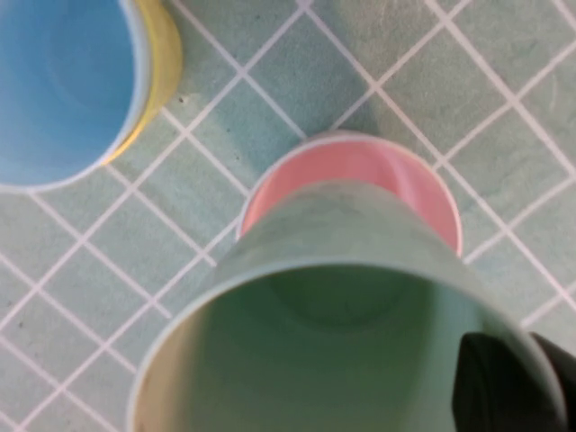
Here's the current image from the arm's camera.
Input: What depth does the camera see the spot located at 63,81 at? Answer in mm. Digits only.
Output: 233
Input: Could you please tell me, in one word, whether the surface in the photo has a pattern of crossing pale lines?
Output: Yes
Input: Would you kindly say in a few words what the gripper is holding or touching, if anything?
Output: A pale green cup
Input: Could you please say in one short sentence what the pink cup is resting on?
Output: The pink cup is on the green surface with pale crossing lines.
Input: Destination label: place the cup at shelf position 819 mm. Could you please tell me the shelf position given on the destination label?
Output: 819 mm
